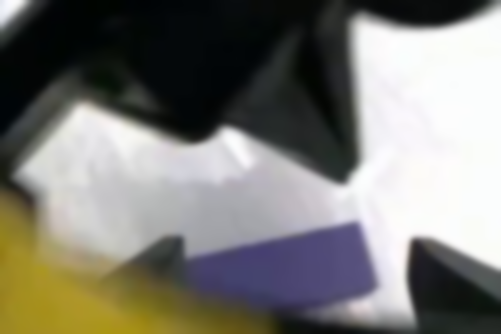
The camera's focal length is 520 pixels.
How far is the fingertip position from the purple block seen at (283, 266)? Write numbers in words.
Three inches

